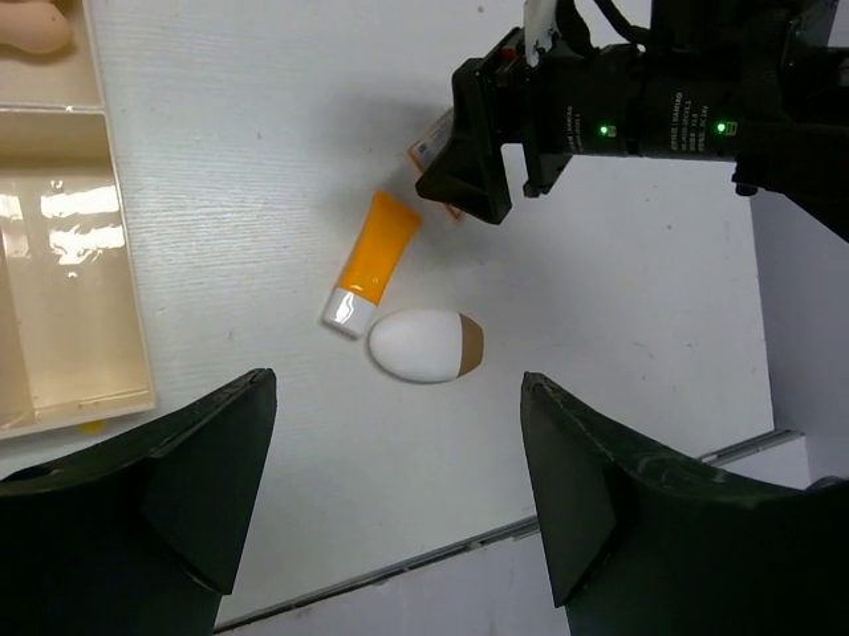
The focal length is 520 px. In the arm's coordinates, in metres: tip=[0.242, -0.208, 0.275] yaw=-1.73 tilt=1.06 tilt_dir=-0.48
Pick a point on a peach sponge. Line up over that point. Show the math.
Peach sponge: at (33, 27)
Where the gripper would land: (235, 374)
Gap right in the picture ≈ -0.128 m
Gap up in the picture ≈ 0.204 m
Picture right, in the arm's axes = (cos(yaw), sin(yaw)) = (cos(-1.73), sin(-1.73)) = (-0.159, -0.987)
Picture up, in the arm's axes = (-sin(yaw), cos(yaw)) = (0.987, -0.159)
Move = gap right · picture right + gap up · picture up = -0.128 · (-0.159, -0.987) + 0.204 · (0.987, -0.159) = (0.222, 0.094) m
Goal = tip + move = (0.242, -0.208) + (0.222, 0.094) = (0.464, -0.114) m
Length of the move = √(0.222² + 0.094²) = 0.241 m
Lined up before the move (within 0.02 m)? 0.241 ≥ 0.02, so no
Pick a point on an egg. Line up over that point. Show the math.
Egg: at (425, 346)
Where the gripper would land: (235, 374)
Gap right in the picture ≈ 0.141 m
Gap up in the picture ≈ 0.022 m
Picture right, in the arm's axes = (cos(yaw), sin(yaw)) = (cos(-1.73), sin(-1.73)) = (-0.159, -0.987)
Picture up, in the arm's axes = (-sin(yaw), cos(yaw)) = (0.987, -0.159)
Move = gap right · picture right + gap up · picture up = 0.141 · (-0.159, -0.987) + 0.022 · (0.987, -0.159) = (-0.001, -0.143) m
Goal = tip + move = (0.242, -0.208) + (-0.001, -0.143) = (0.241, -0.351) m
Length of the move = √((-0.001)² + (-0.143)²) = 0.143 m
Lined up before the move (within 0.02 m)? 0.143 ≥ 0.02, so no
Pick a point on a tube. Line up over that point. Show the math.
Tube: at (372, 259)
Where the gripper would land: (235, 374)
Gap right in the picture ≈ 0.096 m
Gap up in the picture ≈ 0.089 m
Picture right, in the arm's axes = (cos(yaw), sin(yaw)) = (cos(-1.73), sin(-1.73)) = (-0.159, -0.987)
Picture up, in the arm's axes = (-sin(yaw), cos(yaw)) = (0.987, -0.159)
Move = gap right · picture right + gap up · picture up = 0.096 · (-0.159, -0.987) + 0.089 · (0.987, -0.159) = (0.073, -0.109) m
Goal = tip + move = (0.242, -0.208) + (0.073, -0.109) = (0.315, -0.317) m
Length of the move = √(0.073² + (-0.109)²) = 0.131 m
Lined up before the move (within 0.02 m)? 0.131 ≥ 0.02, so no
